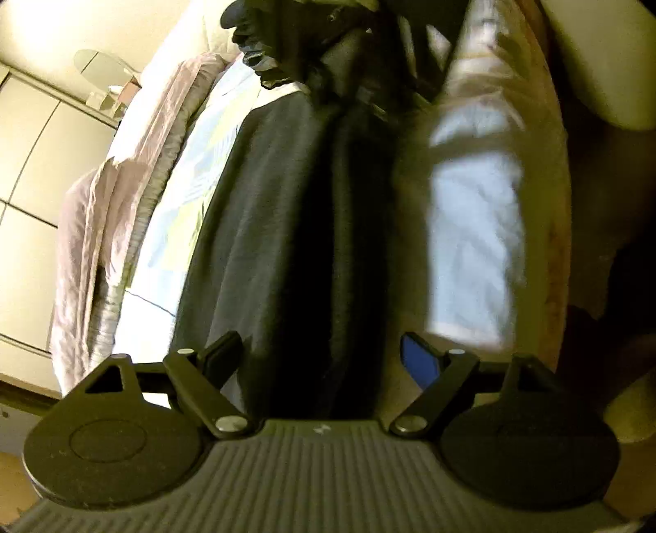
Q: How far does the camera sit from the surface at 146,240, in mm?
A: 669mm.
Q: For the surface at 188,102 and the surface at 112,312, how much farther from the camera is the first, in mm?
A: 111mm.
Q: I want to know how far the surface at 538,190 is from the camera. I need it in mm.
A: 166mm.
